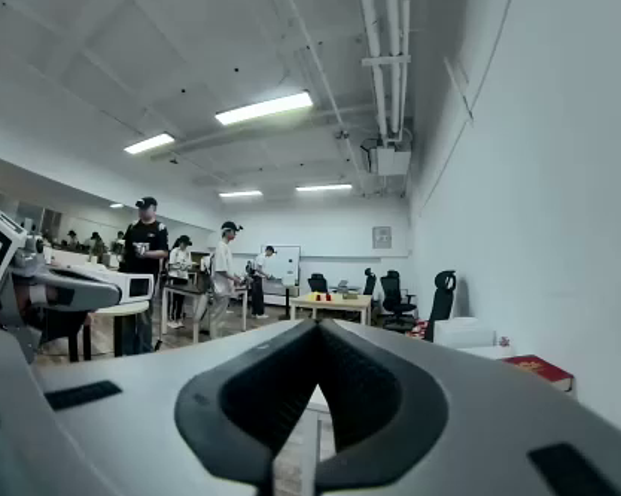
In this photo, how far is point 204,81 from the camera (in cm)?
263.9

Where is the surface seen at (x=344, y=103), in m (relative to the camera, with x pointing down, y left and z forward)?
(-2.216, -0.527, 2.990)

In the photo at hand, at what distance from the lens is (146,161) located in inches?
177.12

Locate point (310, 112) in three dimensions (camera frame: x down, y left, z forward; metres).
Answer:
(-2.139, 0.012, 3.151)

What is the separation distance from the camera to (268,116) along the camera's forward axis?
3325 mm

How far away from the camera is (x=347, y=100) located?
2921 mm

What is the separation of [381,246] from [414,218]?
1.357 m

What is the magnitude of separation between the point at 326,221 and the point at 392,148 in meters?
3.288

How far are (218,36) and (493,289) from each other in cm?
365.5

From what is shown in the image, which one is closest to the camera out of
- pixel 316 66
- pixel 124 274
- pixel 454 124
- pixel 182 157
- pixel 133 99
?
pixel 454 124

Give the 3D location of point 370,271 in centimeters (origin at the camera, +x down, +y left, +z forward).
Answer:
(55.1, -132.1, 496.5)

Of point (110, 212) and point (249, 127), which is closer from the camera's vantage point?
point (249, 127)

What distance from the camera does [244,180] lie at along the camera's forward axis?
582.1 centimetres

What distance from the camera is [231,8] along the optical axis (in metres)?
1.529

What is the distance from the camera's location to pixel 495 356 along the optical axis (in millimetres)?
854

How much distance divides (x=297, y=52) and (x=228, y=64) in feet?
3.251

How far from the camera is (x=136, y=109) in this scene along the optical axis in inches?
122.55

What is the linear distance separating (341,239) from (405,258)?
1731mm

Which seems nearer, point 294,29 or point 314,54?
point 314,54

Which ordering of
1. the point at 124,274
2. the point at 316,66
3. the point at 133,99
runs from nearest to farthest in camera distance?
the point at 124,274
the point at 316,66
the point at 133,99

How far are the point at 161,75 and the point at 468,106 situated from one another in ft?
13.041

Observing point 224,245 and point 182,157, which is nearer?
point 224,245

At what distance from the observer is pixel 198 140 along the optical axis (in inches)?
156.04
